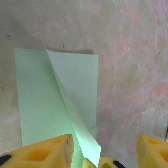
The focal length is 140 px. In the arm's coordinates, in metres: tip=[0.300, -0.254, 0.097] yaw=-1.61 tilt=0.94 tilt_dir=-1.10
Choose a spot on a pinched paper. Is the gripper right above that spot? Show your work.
Pinched paper: at (41, 102)
Where the gripper would land: (43, 110)
Offset right in the image ≈ -0.001 m
Offset up in the image ≈ 0.009 m
Image right, in the arm's axes = (cos(yaw), sin(yaw)) = (cos(-1.61), sin(-1.61)) = (-0.039, -0.999)
Image up, in the arm's axes = (-sin(yaw), cos(yaw)) = (0.999, -0.039)
Move = offset right × image right + offset up × image up = -0.001 × (-0.039, -0.999) + 0.009 × (0.999, -0.039) = (0.009, 0.001) m
Goal = tip + move = (0.300, -0.254) + (0.009, 0.001) = (0.309, -0.253) m
Length of the move = √(0.009² + 0.001²) = 0.009 m
Lined up (within 0.02 m)? 0.009 < 0.02, so yes
